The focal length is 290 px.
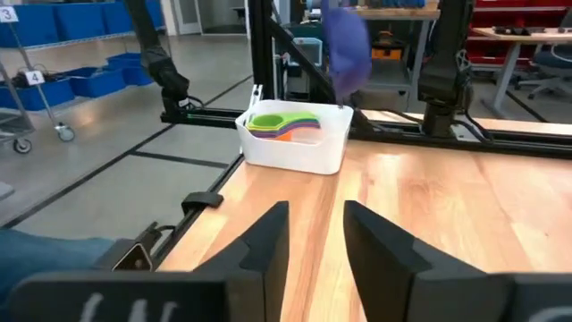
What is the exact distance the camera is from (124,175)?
2.13 m

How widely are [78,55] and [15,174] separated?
5.569 ft

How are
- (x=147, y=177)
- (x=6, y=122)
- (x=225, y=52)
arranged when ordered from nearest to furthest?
(x=147, y=177)
(x=6, y=122)
(x=225, y=52)

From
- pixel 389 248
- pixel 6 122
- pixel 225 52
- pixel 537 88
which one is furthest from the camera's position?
pixel 225 52

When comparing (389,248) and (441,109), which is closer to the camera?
(389,248)

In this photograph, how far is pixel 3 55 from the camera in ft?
8.39

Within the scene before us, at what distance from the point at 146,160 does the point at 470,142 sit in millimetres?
2330

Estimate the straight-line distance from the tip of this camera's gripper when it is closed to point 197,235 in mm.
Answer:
300

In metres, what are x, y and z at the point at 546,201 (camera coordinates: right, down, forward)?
(0.368, 0.055, 0.406)

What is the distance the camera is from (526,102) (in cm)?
292.9

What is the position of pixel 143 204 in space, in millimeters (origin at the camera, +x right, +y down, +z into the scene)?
(-910, 263, 1812)

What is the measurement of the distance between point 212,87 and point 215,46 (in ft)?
6.96

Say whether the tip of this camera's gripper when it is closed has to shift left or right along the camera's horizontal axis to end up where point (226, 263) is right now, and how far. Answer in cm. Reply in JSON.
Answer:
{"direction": "left", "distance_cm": 2.3}

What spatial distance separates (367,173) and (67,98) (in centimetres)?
328.5

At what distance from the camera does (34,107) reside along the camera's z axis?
257.2 centimetres

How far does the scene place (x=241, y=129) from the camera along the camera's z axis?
0.50 m

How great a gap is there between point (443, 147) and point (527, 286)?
0.58 meters

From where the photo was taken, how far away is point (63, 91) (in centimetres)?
272.5

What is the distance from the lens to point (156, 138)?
8.837 ft

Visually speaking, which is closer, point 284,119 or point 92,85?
point 284,119

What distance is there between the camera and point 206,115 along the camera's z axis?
2.307 ft

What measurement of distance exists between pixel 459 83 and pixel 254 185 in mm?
392

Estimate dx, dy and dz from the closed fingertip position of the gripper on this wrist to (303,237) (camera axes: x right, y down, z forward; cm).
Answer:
(0.9, 7.5, 25.4)

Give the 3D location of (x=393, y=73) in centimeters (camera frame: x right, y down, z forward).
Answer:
(107.8, -90.4, 292.9)

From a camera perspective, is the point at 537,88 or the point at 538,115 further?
the point at 537,88

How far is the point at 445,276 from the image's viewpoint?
55 millimetres

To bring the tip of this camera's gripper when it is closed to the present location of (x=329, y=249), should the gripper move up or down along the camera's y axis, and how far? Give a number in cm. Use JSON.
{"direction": "down", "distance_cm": 8.5}
